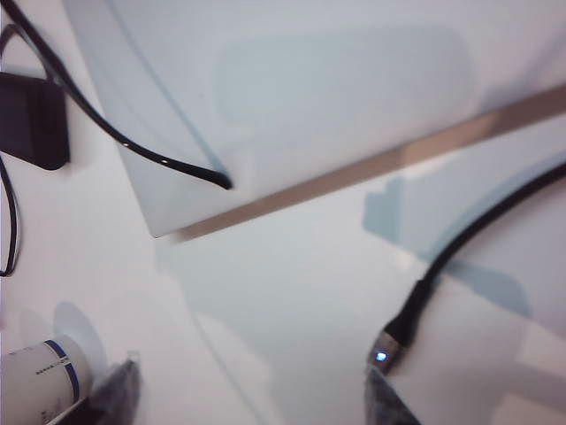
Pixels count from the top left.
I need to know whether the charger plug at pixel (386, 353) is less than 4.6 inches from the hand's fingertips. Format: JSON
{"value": true}
